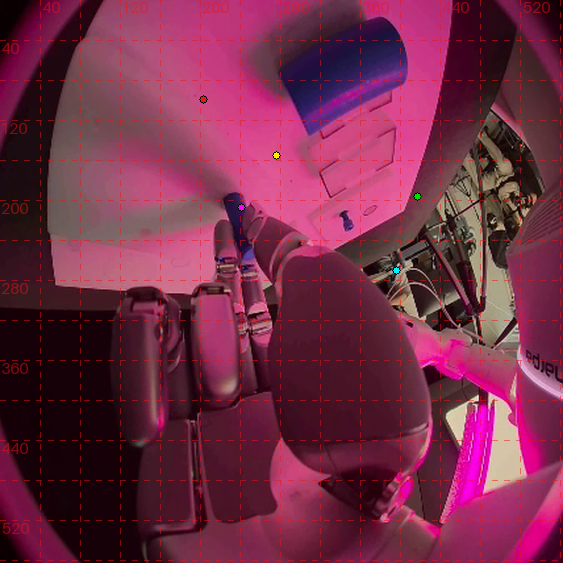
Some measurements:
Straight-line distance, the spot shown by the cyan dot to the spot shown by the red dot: 157.4 cm.
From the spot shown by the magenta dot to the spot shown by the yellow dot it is 4.1 cm.
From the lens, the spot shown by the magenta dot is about 12.8 cm away.
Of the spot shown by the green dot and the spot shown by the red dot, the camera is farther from the spot shown by the green dot.
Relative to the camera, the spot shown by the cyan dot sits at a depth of 128.6 cm.
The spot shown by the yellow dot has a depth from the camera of 12.1 cm.
